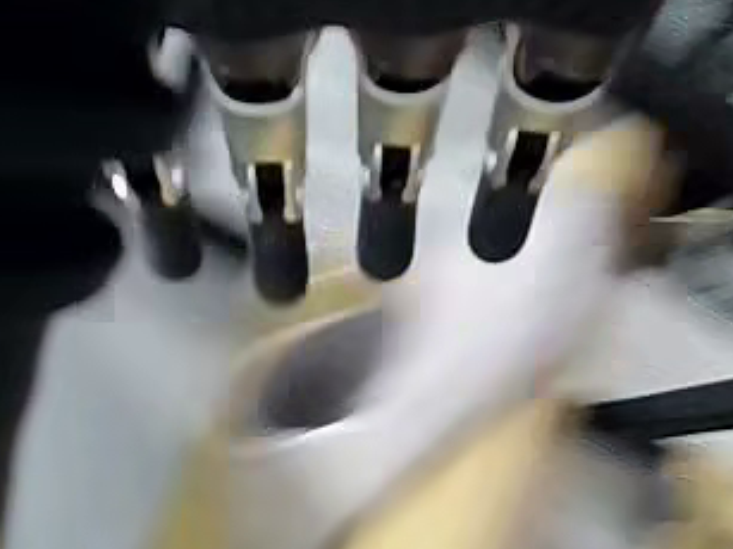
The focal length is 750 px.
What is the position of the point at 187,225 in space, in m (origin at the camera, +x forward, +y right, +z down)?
(0.152, -0.035, -0.009)

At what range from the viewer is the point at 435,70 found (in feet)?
0.385

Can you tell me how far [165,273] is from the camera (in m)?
0.162

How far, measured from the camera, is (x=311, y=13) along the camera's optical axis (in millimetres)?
75

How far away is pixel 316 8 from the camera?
0.075 m

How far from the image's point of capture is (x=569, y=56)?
0.104m

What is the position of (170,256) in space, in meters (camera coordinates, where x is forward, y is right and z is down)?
(0.156, -0.040, -0.003)

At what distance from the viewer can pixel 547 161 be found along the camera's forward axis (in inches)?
5.40

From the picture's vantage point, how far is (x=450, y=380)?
272 millimetres

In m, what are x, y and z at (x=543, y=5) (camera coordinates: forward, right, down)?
(0.079, 0.017, -0.025)

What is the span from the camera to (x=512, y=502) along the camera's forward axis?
0.820ft

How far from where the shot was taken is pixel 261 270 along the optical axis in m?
0.165
